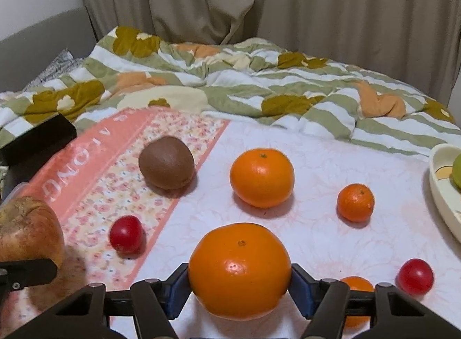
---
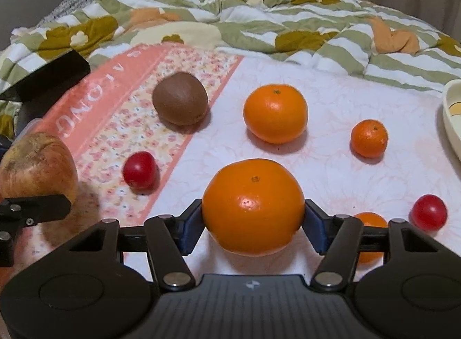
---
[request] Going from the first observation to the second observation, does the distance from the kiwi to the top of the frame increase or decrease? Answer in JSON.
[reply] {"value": "decrease"}
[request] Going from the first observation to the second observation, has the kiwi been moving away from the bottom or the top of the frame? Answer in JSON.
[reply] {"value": "the bottom"}
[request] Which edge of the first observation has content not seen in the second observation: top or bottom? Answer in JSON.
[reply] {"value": "top"}
